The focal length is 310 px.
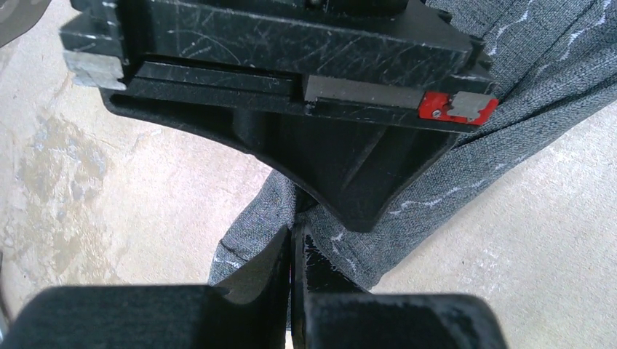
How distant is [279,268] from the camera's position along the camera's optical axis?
0.093 metres

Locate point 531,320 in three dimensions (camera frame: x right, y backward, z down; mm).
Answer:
(119, -169, 78)

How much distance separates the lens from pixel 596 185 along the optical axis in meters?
0.156

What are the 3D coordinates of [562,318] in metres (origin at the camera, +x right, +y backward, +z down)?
(0.133, -0.165, 0.075)

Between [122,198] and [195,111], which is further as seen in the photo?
[122,198]

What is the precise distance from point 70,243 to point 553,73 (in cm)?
34.4

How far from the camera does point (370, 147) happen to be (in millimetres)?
101

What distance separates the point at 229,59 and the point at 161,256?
8.16 inches

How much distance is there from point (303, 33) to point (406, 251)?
135mm

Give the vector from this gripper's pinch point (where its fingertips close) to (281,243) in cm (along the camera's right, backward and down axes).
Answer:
(-0.4, 3.2, 0.0)

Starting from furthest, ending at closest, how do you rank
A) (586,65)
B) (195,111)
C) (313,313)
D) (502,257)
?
(502,257)
(586,65)
(195,111)
(313,313)

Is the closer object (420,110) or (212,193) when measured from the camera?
(420,110)

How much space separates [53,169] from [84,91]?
0.229 feet

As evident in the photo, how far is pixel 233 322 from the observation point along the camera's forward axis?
0.046 metres

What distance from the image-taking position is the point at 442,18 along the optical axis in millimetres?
83

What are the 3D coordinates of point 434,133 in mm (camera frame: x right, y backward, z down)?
(39, -100, -14)

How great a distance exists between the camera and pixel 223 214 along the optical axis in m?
0.211

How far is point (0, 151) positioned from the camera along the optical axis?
0.259 metres

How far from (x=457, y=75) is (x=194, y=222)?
195 millimetres

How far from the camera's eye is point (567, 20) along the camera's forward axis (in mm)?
150

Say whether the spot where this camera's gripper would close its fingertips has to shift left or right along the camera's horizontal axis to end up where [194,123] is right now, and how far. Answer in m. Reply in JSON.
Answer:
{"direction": "left", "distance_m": 0.025}

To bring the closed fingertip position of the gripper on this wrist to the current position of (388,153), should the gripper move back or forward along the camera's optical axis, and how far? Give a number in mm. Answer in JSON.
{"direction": "back", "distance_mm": 35}

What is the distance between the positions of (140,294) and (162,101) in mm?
63

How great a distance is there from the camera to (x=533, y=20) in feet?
0.502

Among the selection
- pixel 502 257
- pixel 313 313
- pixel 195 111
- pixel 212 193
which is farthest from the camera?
pixel 212 193

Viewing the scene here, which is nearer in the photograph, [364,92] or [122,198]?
[364,92]

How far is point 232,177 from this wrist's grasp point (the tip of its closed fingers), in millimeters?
79
